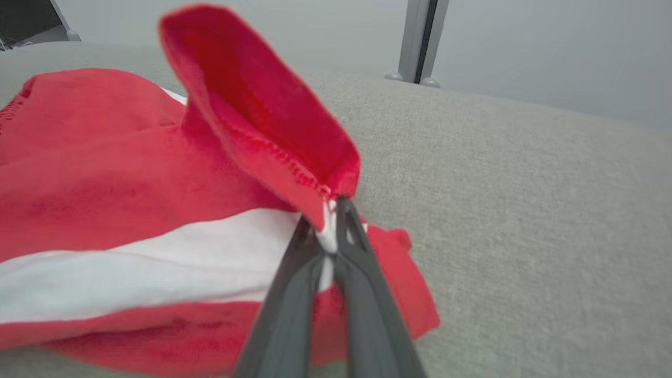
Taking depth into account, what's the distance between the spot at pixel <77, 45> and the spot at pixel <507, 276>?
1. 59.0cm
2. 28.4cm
1
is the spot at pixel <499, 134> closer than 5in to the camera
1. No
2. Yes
1
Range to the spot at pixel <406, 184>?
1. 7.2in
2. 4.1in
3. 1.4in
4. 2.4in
1
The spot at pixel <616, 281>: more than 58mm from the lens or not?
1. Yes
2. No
1
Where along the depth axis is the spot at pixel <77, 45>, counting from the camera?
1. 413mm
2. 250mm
1
